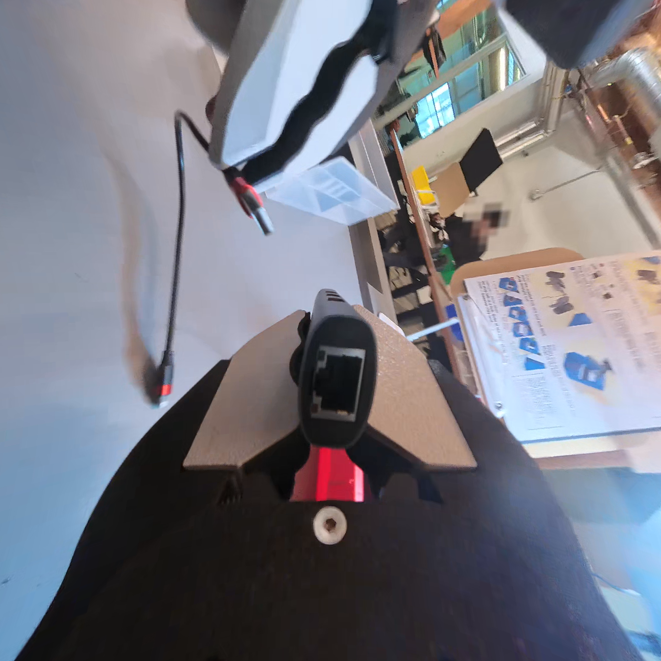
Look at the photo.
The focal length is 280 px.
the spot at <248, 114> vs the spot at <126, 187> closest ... The spot at <248, 114>
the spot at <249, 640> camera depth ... 3.8 cm
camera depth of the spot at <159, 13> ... 25.8 cm
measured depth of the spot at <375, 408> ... 7.7 cm
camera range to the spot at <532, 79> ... 387.7 cm
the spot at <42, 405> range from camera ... 12.3 cm
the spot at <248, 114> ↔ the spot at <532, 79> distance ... 585.4 cm
